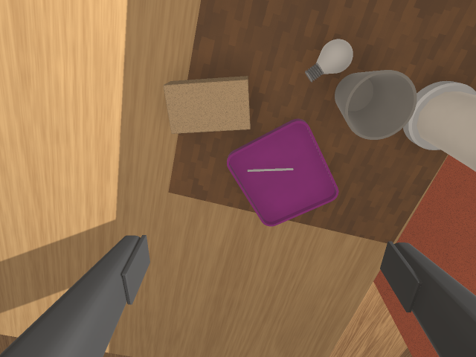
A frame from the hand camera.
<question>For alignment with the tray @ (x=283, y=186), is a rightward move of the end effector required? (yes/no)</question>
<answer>yes</answer>
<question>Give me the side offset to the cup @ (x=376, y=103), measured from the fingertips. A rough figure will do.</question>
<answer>right: 6 inches</answer>
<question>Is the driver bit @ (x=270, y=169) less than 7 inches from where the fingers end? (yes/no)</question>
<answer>no</answer>
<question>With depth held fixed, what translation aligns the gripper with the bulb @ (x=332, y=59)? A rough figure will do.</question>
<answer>right: 4 inches / up: 2 inches</answer>
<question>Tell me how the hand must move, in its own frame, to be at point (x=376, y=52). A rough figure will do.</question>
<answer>right: 6 inches / up: 2 inches / forward: 12 inches</answer>
